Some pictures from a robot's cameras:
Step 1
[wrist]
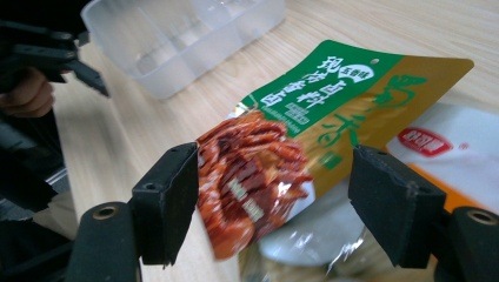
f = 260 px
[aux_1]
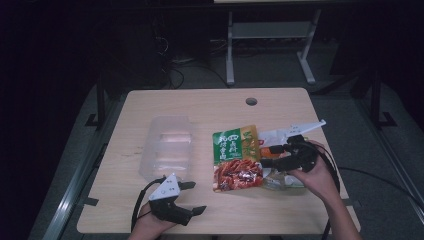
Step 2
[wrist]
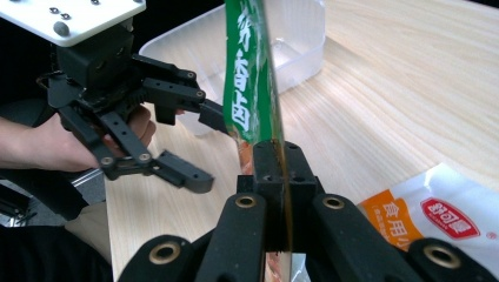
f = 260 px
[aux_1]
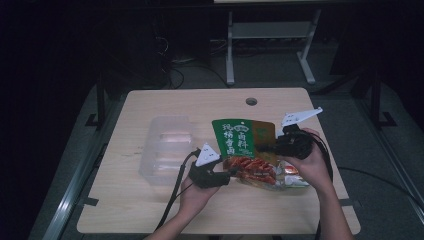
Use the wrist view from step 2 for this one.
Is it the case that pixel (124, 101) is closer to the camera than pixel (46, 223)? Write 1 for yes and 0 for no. 1
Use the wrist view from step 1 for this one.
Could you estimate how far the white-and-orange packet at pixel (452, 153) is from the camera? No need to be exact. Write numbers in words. Seventeen centimetres
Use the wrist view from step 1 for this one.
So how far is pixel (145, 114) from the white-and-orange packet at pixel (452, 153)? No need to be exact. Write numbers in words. Thirty-two centimetres
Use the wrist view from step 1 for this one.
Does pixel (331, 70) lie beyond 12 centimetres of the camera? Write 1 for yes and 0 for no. 1
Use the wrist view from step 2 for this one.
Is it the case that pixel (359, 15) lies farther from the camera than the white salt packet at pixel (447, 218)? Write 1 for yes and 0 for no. 1
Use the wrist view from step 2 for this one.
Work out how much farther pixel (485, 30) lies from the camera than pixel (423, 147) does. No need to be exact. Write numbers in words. Eight centimetres
